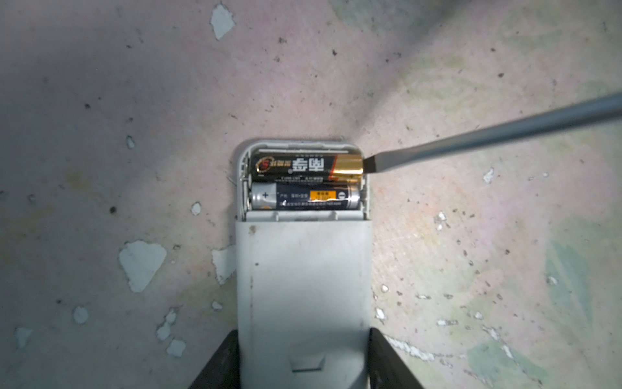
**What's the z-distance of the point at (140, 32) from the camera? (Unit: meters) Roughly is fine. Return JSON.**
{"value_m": 0.09}

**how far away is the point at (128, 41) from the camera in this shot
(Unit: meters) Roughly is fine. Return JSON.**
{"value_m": 0.09}

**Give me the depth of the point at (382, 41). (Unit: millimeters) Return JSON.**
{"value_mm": 96}

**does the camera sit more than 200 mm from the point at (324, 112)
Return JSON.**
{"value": false}

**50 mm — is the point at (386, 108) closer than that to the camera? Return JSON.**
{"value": false}

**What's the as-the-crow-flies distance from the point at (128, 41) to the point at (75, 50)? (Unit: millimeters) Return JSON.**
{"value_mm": 20}

